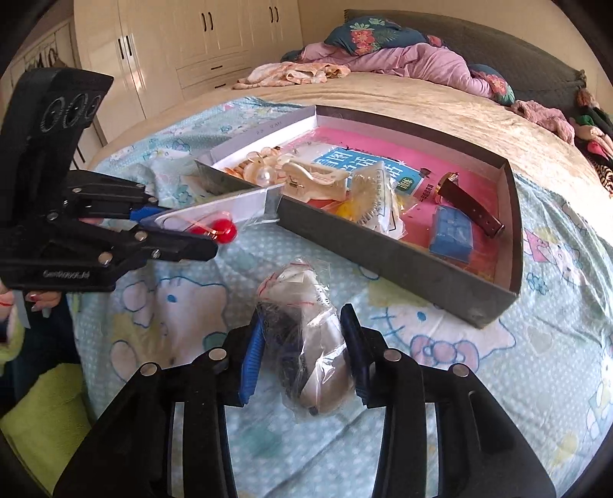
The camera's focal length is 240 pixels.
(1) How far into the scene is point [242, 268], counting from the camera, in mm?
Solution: 163 millimeters
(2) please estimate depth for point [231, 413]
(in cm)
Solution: 10.1 centimeters
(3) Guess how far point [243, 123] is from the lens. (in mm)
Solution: 395 millimeters
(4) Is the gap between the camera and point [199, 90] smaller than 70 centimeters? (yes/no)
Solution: no
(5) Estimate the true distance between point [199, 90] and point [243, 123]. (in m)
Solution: 1.965 meters
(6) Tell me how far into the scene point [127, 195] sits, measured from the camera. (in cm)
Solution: 13.0 centimeters
